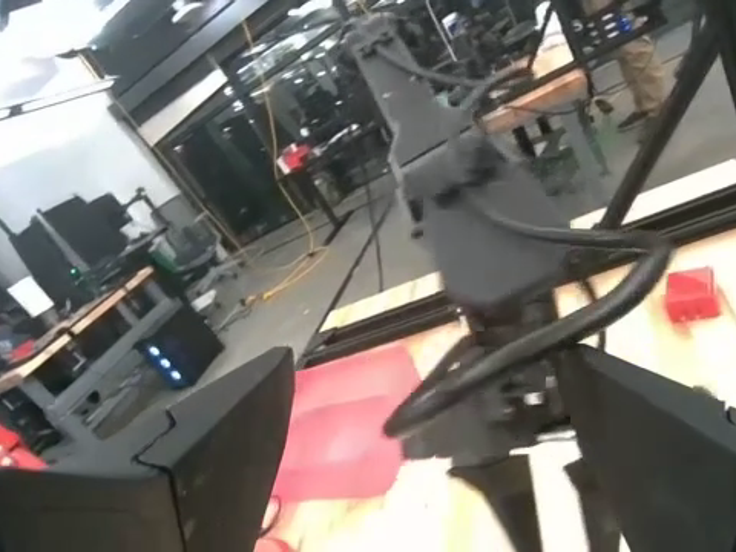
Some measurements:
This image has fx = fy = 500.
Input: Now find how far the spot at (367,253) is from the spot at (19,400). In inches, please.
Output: Looks like 101.1 in.
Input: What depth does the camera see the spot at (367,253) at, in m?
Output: About 4.064 m from the camera.
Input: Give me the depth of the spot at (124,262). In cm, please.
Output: It's about 407.0 cm away.
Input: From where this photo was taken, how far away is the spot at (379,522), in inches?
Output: Around 20.3 in.
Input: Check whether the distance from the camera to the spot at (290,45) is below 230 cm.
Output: No
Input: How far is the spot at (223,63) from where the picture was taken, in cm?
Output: About 491.3 cm from the camera.
